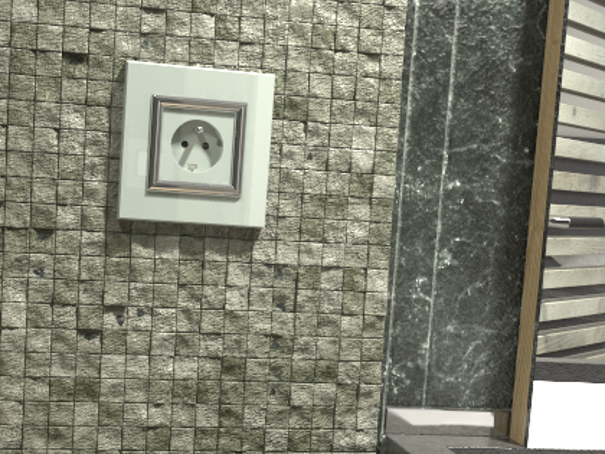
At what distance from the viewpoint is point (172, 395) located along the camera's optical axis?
1070 mm

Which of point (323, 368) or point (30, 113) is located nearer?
point (30, 113)

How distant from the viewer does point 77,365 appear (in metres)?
1.05

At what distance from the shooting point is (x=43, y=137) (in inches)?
40.7

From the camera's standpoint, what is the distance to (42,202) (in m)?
1.03

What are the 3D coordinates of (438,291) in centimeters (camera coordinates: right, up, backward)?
(12, -6, -111)

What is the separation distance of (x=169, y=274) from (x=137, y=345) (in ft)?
0.21

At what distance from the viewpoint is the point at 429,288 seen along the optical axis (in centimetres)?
111

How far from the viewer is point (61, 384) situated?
1045 mm

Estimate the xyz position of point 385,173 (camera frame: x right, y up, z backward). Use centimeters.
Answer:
(7, 5, -109)

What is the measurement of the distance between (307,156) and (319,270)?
0.32 feet

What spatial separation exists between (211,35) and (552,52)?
0.30m

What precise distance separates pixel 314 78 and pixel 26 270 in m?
0.29

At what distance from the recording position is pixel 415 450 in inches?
41.3

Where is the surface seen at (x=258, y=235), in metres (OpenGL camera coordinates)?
(-0.04, -0.01, -1.07)

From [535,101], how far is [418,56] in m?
0.12

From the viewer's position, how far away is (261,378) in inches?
42.5

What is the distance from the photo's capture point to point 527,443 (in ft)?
3.58

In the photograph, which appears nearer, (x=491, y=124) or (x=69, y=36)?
(x=69, y=36)

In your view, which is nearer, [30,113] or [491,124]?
[30,113]

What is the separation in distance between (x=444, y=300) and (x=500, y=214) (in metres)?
0.09
